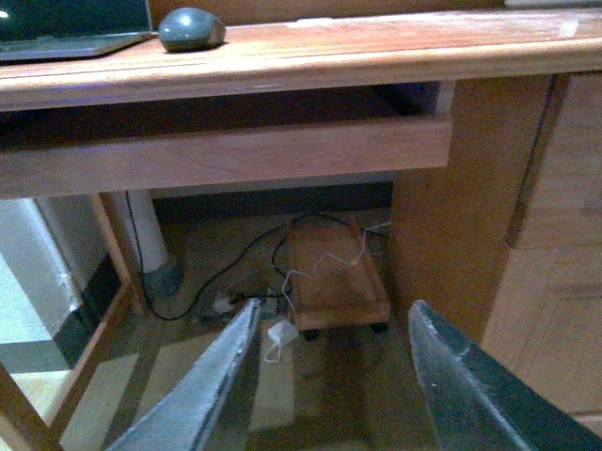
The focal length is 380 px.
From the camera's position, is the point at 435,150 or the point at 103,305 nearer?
the point at 435,150

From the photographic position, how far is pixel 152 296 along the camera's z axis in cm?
121.9

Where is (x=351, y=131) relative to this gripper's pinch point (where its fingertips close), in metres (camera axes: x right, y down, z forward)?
(0.037, -0.111, 0.236)

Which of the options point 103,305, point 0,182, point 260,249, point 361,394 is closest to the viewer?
point 0,182

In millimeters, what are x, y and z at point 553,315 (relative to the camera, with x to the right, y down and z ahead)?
(348, 118, 511)

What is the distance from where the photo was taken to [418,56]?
0.954 ft

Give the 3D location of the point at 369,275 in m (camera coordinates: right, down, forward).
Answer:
(0.213, 0.144, 1.178)

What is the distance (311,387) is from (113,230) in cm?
67.7

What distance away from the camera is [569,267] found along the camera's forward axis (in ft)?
1.511

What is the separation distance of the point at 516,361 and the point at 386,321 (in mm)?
519

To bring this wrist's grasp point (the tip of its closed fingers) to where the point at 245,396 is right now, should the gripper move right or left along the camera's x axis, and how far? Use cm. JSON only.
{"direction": "left", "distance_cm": 2.0}

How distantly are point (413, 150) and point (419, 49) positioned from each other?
0.287 ft

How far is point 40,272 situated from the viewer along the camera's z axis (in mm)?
885

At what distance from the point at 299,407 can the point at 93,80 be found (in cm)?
81.9

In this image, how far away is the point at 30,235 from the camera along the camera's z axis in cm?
85.0

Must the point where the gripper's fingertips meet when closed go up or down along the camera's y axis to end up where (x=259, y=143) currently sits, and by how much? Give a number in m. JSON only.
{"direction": "up", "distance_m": 0.101}

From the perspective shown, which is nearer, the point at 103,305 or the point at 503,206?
the point at 503,206

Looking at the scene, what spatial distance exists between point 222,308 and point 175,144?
0.914m

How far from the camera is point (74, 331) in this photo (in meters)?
0.997

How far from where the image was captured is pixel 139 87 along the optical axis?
0.952ft

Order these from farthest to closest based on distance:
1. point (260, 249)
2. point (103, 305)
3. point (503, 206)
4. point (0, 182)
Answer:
point (260, 249) → point (103, 305) → point (503, 206) → point (0, 182)

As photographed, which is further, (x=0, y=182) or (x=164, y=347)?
(x=164, y=347)

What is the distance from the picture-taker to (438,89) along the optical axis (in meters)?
0.331

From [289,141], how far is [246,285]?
0.989m

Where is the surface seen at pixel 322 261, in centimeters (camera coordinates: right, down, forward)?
(7.0, 10.6, 126.1)

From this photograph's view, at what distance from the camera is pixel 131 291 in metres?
1.154

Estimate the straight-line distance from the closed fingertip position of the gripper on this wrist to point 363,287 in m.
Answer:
1.070
